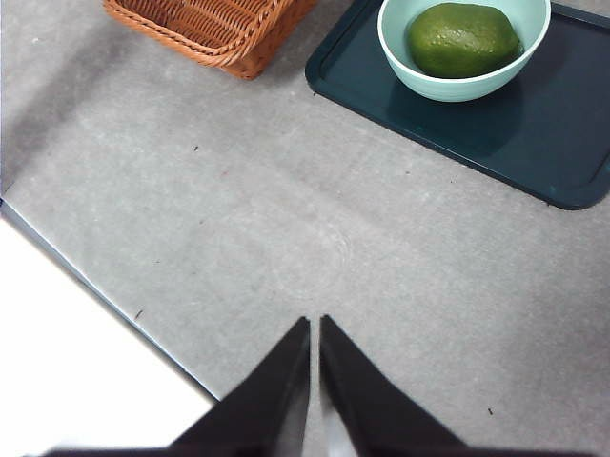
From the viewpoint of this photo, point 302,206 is 35.6 cm away.
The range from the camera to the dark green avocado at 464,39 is 31.6 cm.
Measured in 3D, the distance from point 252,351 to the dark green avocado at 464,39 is 28.0 cm.
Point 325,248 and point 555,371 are 17.4 cm apart.
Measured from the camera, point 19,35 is 53.8 cm away.
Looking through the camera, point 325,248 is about 33.8 cm away.
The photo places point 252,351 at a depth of 32.4 cm.
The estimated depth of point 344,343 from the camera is 10.3 cm.
